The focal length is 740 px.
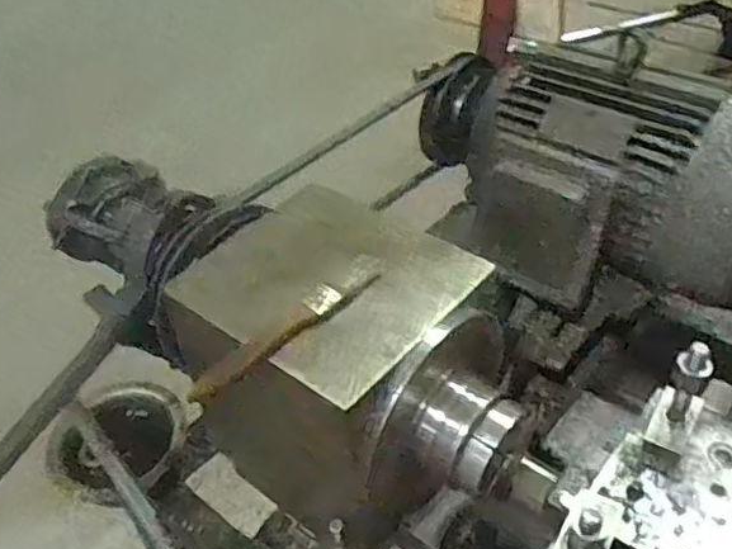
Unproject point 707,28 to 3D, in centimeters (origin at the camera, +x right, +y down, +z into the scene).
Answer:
(58.6, -42.3, 129.3)

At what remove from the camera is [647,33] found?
1.328 metres

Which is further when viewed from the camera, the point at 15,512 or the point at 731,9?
the point at 15,512

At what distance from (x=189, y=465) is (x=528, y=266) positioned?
392 millimetres

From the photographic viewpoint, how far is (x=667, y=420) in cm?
50.6

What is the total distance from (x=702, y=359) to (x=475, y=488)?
0.162 m

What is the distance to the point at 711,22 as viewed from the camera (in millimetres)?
1283

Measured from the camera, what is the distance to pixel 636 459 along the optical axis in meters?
0.499

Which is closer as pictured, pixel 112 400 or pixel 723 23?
pixel 112 400

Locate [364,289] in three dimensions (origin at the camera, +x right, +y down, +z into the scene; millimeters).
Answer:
(-1, 10, 490)

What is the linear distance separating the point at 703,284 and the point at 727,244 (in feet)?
0.132

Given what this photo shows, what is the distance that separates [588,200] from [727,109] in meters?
0.146

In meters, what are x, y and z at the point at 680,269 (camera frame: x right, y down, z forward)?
(0.280, -0.004, 0.665)

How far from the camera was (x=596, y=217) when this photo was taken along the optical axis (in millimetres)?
653

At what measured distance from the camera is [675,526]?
1.523 ft

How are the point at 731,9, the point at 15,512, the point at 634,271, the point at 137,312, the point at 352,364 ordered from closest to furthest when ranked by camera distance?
the point at 352,364 → the point at 137,312 → the point at 634,271 → the point at 731,9 → the point at 15,512

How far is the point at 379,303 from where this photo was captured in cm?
48.3

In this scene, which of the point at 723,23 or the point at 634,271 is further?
the point at 723,23

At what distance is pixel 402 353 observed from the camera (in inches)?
17.75

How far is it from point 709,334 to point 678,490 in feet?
1.514

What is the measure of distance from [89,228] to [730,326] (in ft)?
2.356

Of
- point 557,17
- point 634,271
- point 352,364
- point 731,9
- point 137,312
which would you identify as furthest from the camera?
point 731,9

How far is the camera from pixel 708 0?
1.229 m
